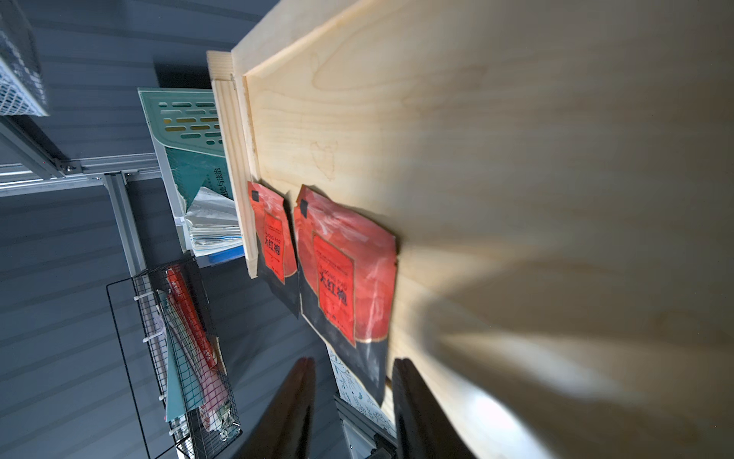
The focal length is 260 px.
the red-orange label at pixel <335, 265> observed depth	13 centimetres
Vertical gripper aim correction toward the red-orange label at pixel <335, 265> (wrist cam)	Up
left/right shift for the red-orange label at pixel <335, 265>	Left: 1 centimetre
